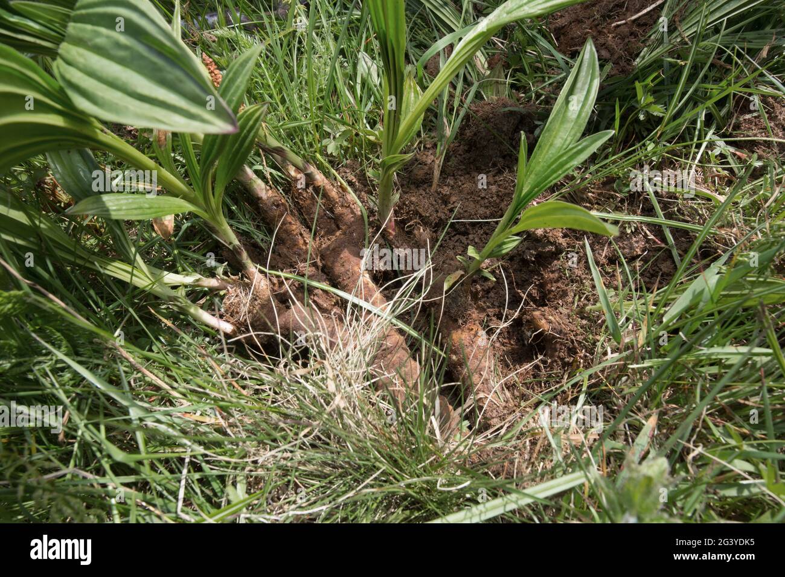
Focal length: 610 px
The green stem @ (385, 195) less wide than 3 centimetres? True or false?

true

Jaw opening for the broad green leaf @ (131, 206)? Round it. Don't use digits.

two centimetres

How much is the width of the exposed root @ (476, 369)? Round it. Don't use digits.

four centimetres

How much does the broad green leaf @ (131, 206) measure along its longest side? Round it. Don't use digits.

eleven centimetres

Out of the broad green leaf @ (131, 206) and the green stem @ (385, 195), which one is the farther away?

the green stem

